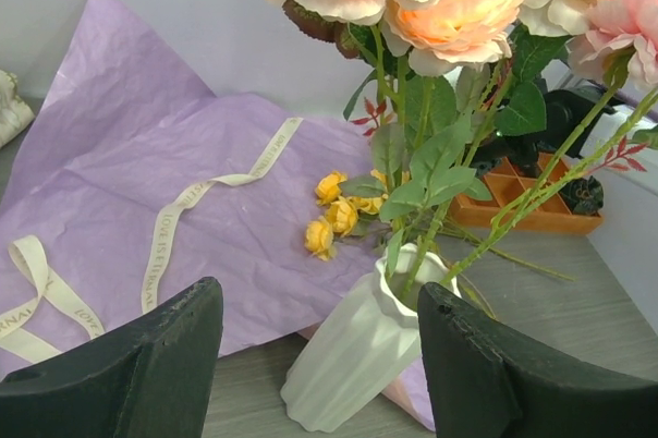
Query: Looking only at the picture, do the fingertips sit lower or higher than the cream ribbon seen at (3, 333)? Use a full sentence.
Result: In the picture, the fingertips appear higher than the cream ribbon seen at (3, 333).
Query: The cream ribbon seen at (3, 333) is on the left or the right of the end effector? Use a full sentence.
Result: To center on the cream ribbon seen at (3, 333), the arm must translate left.
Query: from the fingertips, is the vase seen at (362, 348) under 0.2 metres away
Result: Nope
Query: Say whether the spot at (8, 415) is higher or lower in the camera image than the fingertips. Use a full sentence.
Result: In the camera image, the spot at (8, 415) appears lower than the fingertips.
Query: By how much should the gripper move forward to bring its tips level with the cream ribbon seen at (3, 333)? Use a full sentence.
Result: Depth-wise, along the approach, the cream ribbon seen at (3, 333) lies in front of the fingers by 0.128 metres.
